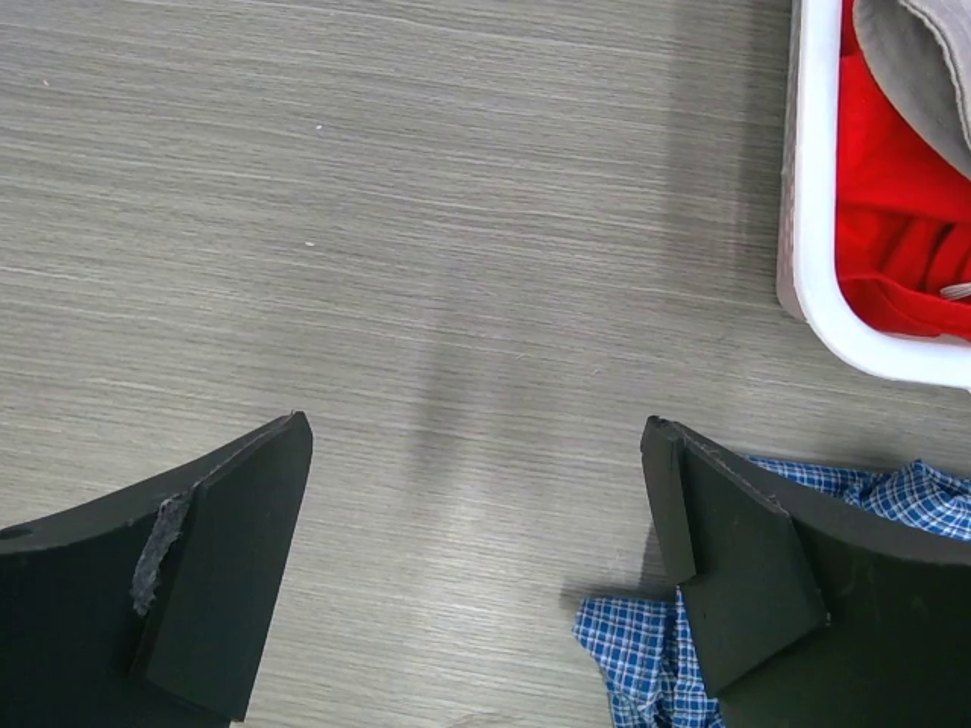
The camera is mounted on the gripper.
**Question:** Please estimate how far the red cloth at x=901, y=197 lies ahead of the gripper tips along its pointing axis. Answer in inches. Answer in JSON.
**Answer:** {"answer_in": 4.8}

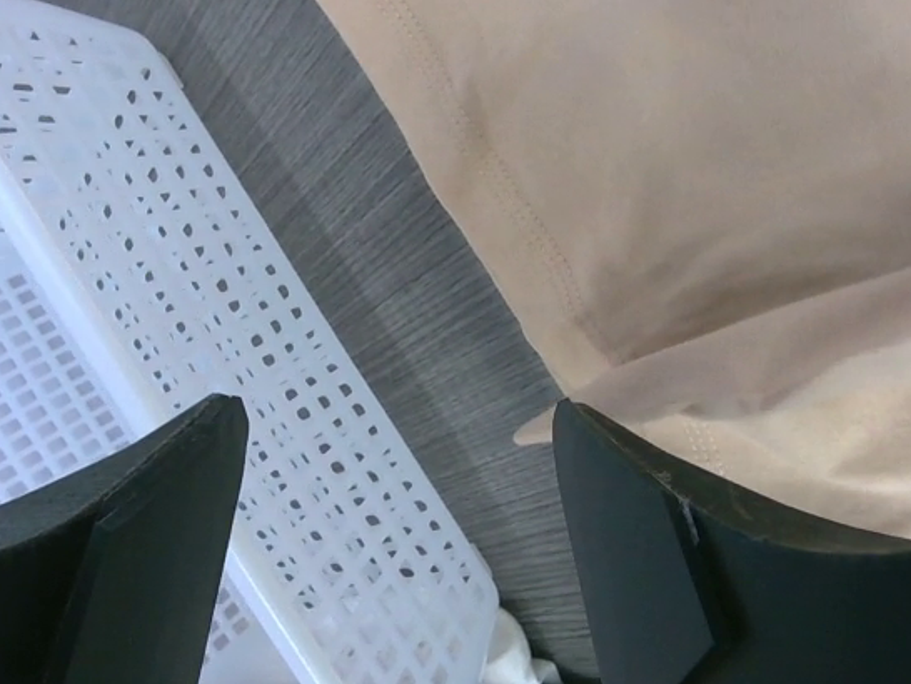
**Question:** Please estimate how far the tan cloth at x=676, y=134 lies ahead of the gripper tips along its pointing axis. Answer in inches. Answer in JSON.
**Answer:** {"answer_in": 2.6}

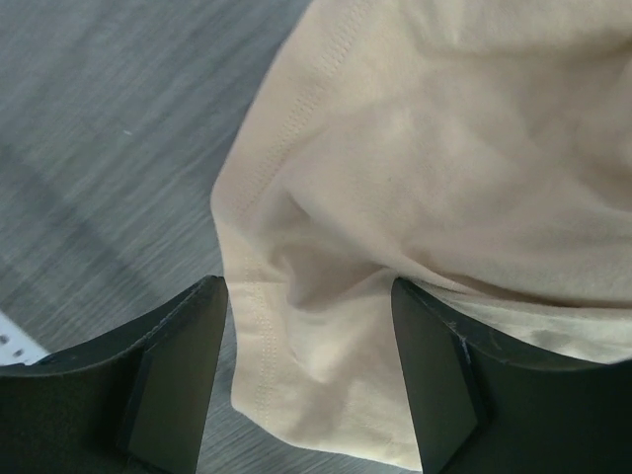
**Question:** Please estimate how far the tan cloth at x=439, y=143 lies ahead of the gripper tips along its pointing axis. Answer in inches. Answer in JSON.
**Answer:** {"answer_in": 1.8}

